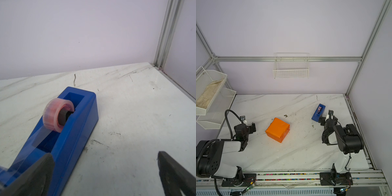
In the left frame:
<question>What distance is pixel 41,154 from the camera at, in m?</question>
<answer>Approx. 0.130 metres</answer>
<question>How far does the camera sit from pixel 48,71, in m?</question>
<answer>Approx. 0.394 metres</answer>
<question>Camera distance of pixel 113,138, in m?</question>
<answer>Approx. 0.194 metres</answer>
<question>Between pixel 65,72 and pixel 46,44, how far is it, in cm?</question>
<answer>Approx. 9.5 centimetres</answer>
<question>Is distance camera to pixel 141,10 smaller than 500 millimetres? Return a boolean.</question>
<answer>True</answer>
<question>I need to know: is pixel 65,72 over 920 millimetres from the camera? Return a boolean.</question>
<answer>False</answer>
